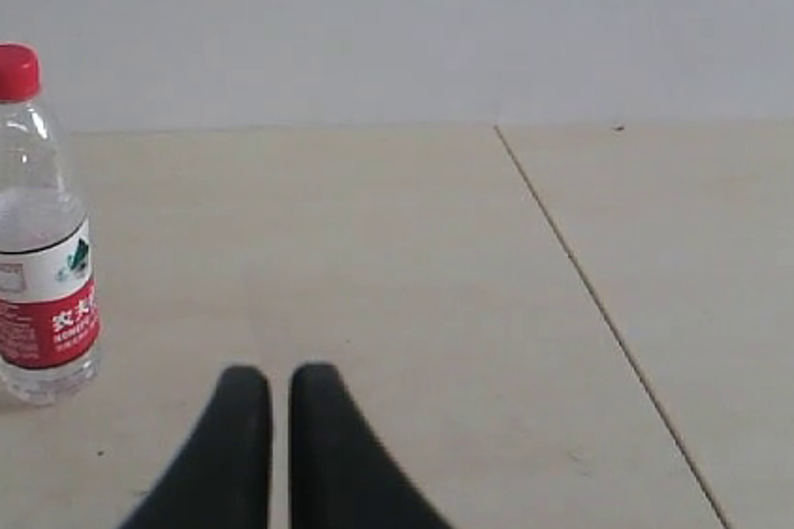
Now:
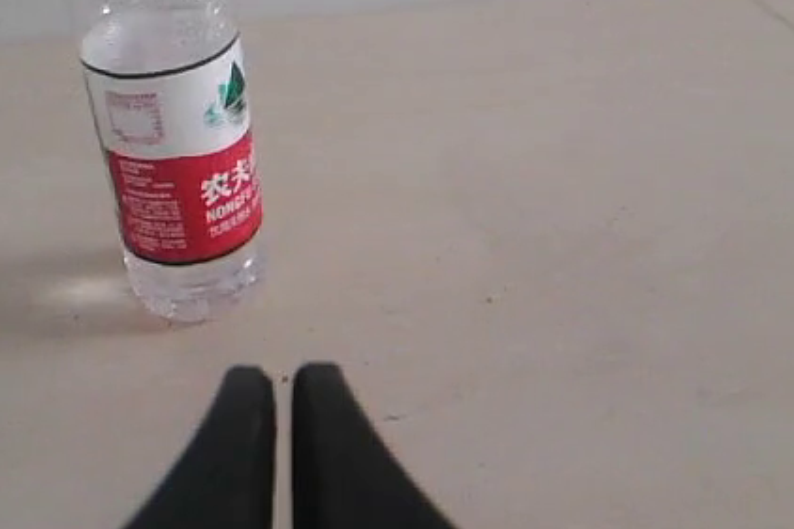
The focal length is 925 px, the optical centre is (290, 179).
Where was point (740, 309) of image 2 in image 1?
[417, 415]
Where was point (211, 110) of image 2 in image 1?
[61, 271]
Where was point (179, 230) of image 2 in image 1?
[34, 347]
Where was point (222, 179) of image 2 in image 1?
[67, 314]
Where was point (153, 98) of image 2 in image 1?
[20, 266]
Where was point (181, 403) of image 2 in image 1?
[27, 467]
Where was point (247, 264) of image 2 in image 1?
[86, 365]
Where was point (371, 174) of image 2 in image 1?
[193, 287]
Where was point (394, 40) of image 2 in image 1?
[234, 162]
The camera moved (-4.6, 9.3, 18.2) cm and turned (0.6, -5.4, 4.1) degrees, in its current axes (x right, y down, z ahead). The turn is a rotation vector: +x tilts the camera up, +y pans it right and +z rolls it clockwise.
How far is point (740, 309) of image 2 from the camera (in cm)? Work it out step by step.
Same point in image 1: (417, 415)
Lens distortion: small
With the camera's turn undone = (417, 415) rotated by (-0.6, 5.4, -4.1) degrees = (525, 417)
Shift in x = 525 - 740 = -215 px
Pixels from centre = 525 - 290 = 235 px
Depth = (focal length * move right - pixels from centre * move ahead) / shift = (925 * (-4.6) - 235 * 18.2) / (-215) = (-4255 - 4277) / (-215) = -8532 / (-215) = 39.7 cm
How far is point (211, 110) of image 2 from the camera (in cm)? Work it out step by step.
Same point in image 1: (61, 271)
Lens distortion: small
With the camera's turn undone = (61, 271) rotated by (-0.6, 5.4, -4.1) degrees = (159, 292)
Shift in y = 292 - 110 = 182 px
Pixels from centre = 292 - 179 = 113 px
Depth = (focal length * move down - pixels from centre * move ahead) / shift = (925 * 9.3 - 113 * 18.2) / 182 = (8602.5 - 2056.6) / 182 = 6545.9 / 182 = 36.0 cm
